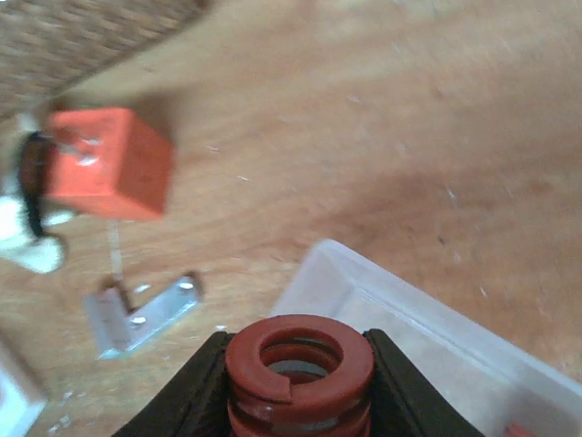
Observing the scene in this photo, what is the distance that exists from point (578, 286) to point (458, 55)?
15.6 cm

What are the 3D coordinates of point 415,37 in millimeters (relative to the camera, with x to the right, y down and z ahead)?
(86, -124, 268)

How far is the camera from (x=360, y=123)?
26.3cm

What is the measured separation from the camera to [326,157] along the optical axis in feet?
0.866

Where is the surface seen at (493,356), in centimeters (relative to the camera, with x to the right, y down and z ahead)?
(10.4, 7.1, 20.2)

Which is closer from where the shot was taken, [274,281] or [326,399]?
[326,399]

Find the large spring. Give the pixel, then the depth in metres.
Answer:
(299,356), 0.088 metres

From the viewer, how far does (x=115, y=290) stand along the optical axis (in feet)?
0.910

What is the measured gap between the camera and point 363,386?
0.071m

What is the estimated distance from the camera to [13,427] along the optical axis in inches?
10.53

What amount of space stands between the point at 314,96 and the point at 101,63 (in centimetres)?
19.4

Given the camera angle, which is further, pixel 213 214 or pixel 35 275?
pixel 35 275

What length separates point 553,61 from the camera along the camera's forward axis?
23.5cm

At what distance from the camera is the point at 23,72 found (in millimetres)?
327

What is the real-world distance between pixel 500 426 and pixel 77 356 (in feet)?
0.882

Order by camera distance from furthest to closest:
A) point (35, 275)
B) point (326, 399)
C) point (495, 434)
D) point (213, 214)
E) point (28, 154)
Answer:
1. point (35, 275)
2. point (213, 214)
3. point (28, 154)
4. point (495, 434)
5. point (326, 399)

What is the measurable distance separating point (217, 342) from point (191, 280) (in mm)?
188

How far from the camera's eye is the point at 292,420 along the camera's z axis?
6.7 cm
